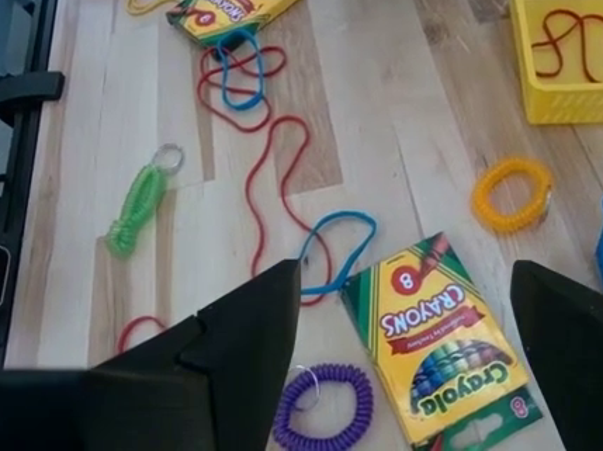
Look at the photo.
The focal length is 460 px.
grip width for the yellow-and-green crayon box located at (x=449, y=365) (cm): 7
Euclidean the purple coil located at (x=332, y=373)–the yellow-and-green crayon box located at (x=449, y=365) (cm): 6
